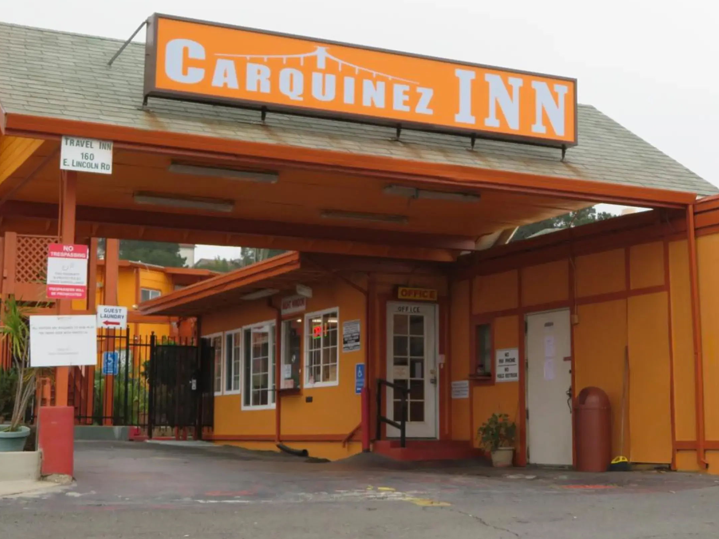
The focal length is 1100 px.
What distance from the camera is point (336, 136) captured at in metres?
12.2

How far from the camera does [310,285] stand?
19.8m

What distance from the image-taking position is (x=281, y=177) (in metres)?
13.0

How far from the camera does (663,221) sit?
13.5 metres

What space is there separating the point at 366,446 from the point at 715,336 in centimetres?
653

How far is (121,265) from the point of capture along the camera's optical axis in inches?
1267

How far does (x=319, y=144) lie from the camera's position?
1165 cm

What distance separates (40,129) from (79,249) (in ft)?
3.81

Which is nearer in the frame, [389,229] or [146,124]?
[146,124]

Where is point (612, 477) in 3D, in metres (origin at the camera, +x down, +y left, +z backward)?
(2.44, -2.96, -12.81)

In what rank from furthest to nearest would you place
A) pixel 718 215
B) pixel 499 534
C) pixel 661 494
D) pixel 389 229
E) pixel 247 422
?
pixel 247 422 > pixel 389 229 > pixel 718 215 > pixel 661 494 > pixel 499 534

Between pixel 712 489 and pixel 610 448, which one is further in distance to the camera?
pixel 610 448

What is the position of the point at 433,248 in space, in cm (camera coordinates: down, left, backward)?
(-33, -117, -1723)

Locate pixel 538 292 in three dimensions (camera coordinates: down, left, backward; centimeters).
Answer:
(34, -257, -1569)

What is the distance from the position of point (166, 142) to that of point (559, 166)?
196 inches

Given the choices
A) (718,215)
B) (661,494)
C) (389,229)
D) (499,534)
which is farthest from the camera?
(389,229)

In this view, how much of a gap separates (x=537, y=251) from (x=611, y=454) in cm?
325

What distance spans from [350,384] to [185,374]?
8.00m

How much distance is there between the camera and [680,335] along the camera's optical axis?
43.2 ft

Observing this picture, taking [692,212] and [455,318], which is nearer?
[692,212]

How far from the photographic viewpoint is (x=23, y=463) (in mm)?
10163

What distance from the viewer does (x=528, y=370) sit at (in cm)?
1584

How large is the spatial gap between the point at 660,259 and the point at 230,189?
214 inches
